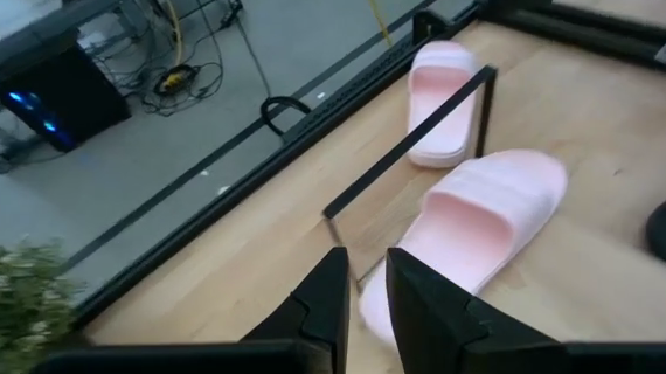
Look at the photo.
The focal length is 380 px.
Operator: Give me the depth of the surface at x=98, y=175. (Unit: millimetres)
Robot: 2019 millimetres
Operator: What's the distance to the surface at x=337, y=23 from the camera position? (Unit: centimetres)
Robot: 246.2 centimetres
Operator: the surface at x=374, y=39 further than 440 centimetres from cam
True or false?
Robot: False
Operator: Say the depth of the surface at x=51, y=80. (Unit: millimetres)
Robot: 1982 millimetres
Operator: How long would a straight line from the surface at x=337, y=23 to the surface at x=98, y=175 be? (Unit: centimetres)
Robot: 168.7 centimetres
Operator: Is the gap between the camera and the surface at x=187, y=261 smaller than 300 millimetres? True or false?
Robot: False
